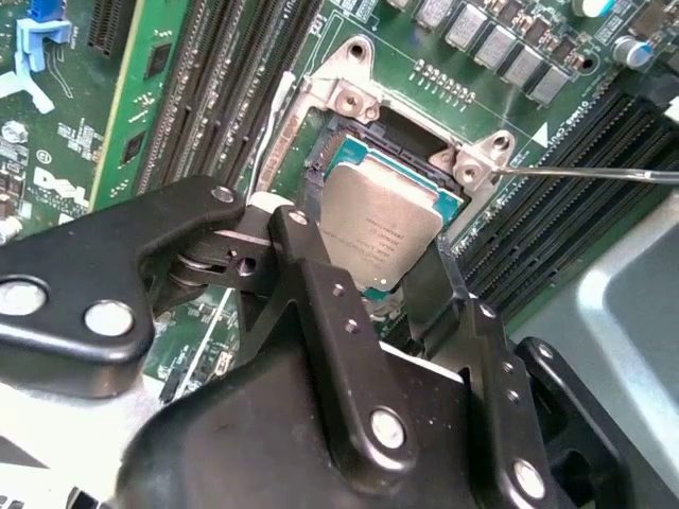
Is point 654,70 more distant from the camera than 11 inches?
No
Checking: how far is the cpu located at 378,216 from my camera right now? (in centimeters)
14.4 centimeters
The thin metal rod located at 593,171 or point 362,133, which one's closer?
The thin metal rod located at 593,171
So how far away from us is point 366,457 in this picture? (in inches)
2.2 inches
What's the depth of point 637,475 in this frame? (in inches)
3.4 inches
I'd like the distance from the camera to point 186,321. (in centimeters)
19.6 centimeters
